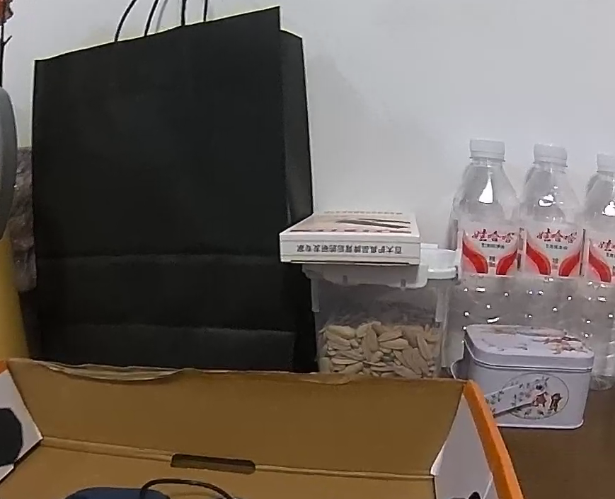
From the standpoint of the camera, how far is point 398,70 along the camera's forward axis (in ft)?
1.613

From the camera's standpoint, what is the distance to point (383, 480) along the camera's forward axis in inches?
11.95

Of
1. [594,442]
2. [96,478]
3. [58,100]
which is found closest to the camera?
[96,478]

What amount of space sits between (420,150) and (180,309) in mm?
270

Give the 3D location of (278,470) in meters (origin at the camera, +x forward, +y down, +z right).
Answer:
(0.315, 0.141, -0.018)

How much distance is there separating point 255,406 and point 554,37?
44.8cm

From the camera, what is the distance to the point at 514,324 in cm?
45.3

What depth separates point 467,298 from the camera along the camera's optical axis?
457 mm

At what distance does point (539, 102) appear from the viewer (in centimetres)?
47.1

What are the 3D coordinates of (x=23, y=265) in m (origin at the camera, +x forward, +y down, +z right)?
(0.458, 0.004, -0.273)

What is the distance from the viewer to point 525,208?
18.08 inches

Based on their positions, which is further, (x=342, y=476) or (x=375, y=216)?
(x=375, y=216)

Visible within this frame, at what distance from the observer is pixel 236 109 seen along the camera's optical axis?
40.5 centimetres

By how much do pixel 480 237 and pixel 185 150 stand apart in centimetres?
26.0

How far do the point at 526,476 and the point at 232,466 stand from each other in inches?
7.84

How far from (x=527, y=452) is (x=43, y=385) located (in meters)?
0.357

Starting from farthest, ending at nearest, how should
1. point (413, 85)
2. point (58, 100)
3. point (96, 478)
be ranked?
point (413, 85) > point (58, 100) > point (96, 478)

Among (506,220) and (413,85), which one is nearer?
(506,220)

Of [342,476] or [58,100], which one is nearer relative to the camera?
[342,476]

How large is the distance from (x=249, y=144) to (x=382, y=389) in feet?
0.702

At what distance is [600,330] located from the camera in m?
0.440

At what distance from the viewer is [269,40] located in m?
0.387

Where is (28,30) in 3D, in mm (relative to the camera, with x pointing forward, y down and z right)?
(543, -290, -325)
